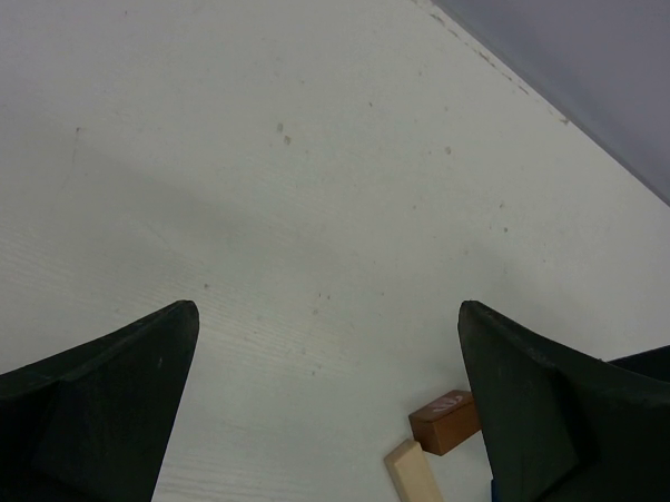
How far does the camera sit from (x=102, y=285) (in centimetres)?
26.1

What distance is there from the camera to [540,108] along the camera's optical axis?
21.62 inches

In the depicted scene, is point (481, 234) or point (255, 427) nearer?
point (255, 427)

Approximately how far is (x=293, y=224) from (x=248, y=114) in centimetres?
9.0

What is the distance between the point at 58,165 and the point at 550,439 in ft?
0.947

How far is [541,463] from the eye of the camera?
77 millimetres

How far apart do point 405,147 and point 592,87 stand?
12.84 inches

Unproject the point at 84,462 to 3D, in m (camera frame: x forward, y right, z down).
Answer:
(0.093, -0.054, 0.046)

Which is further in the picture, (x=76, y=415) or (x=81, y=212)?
(x=81, y=212)

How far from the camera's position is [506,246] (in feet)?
1.519

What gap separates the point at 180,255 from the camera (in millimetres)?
288

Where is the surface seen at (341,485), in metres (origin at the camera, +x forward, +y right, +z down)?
(0.313, 0.005, 0.172)

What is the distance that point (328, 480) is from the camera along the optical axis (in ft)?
1.015

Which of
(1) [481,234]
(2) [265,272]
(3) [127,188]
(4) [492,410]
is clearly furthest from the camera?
(1) [481,234]

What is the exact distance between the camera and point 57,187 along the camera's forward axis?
259 millimetres

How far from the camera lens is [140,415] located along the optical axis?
0.117 metres

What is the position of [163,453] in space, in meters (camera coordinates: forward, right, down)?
(0.128, -0.051, 0.060)

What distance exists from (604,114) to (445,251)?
371mm

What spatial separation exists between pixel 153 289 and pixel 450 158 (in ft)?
1.018

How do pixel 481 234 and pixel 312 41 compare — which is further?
pixel 481 234

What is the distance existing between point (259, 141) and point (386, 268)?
0.147m

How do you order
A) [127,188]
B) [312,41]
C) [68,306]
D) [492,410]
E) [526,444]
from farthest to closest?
[312,41] → [127,188] → [68,306] → [492,410] → [526,444]

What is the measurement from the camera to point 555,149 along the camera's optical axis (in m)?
0.550
